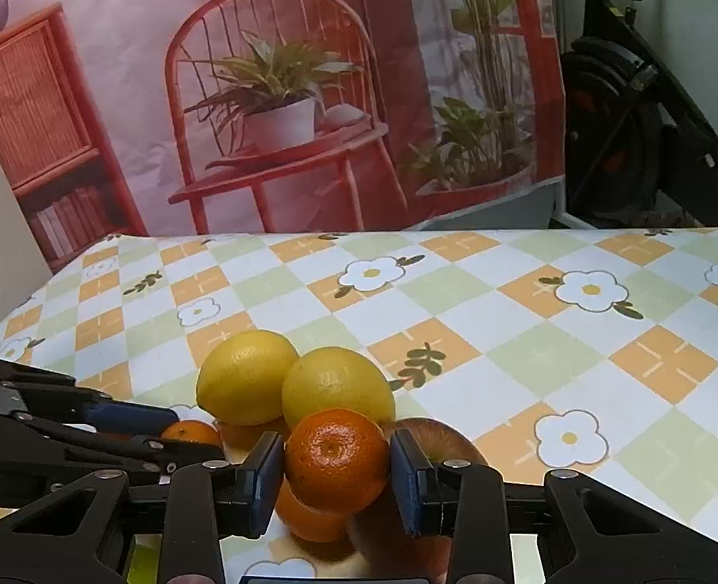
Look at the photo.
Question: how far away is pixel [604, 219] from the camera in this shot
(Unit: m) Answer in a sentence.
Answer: Pixel [604, 219] sits 1.254m from the camera.

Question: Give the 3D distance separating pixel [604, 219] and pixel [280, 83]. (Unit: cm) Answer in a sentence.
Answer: The estimated distance from pixel [280, 83] to pixel [604, 219] is 93.3cm.

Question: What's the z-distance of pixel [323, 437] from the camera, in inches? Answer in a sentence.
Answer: The z-distance from the camera to pixel [323, 437] is 5.4in.

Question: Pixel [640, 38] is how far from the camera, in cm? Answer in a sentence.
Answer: Pixel [640, 38] has a depth from the camera of 92.6cm.

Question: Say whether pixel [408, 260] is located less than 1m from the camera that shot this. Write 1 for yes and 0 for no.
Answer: 1

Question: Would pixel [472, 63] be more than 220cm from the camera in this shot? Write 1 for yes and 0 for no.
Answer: 0

